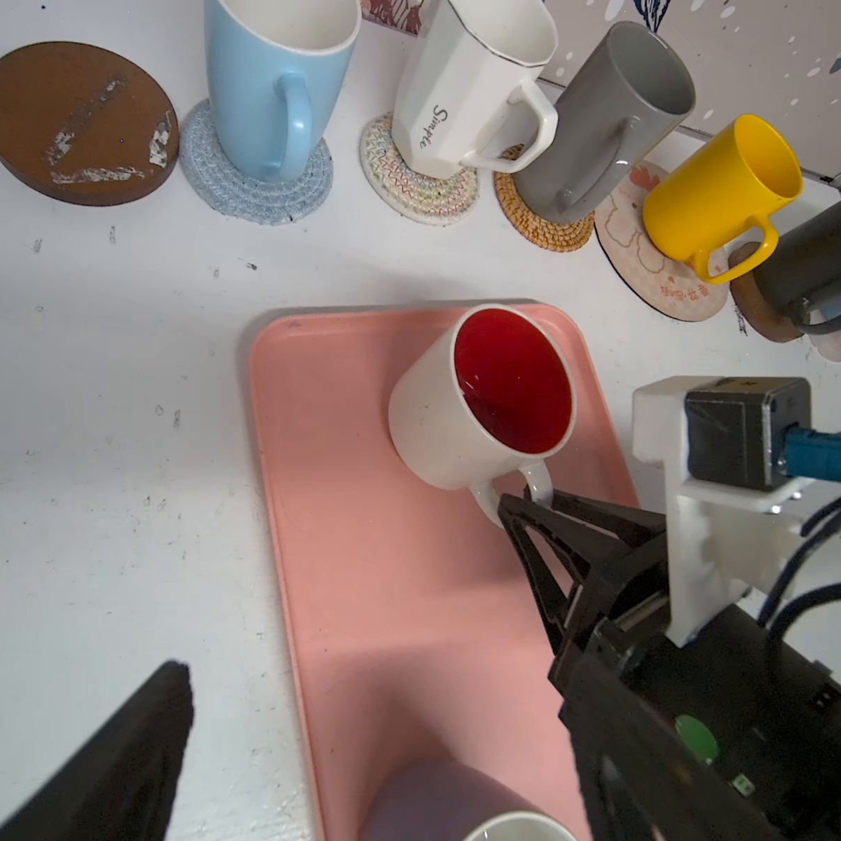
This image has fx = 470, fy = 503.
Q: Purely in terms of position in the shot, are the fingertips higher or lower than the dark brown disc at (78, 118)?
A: The fingertips are lower in the shot.
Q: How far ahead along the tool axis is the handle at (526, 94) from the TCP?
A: The gripper's remaining advance to be level with the handle at (526, 94) is 28.4 centimeters.
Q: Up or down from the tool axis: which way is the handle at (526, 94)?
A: For pointing at the handle at (526, 94), the required vertical shift in the end effector's frame is up.
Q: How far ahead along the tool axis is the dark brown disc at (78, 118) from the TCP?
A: The gripper's remaining advance to be level with the dark brown disc at (78, 118) is 27.9 centimeters.
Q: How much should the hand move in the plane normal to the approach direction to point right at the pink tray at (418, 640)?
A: To line the gripper up with the pink tray at (418, 640) in its own frame, it should move 2.8 centimeters to the right and 15.3 centimeters down.
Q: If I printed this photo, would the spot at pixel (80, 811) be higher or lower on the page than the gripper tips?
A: In the photo, the spot at pixel (80, 811) appears lower than the gripper tips.
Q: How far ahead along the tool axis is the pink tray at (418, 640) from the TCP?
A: The gripper's remaining advance to be level with the pink tray at (418, 640) is 13.3 centimeters.
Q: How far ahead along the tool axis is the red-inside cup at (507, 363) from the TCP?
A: The gripper's remaining advance to be level with the red-inside cup at (507, 363) is 21.3 centimeters.
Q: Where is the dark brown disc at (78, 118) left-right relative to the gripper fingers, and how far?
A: Centering the tool tip on the dark brown disc at (78, 118) calls for a sideways translation of 18.1 centimeters to the left.
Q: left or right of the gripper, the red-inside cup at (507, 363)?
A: Horizontally, the red-inside cup at (507, 363) is offset from the gripper to the right.
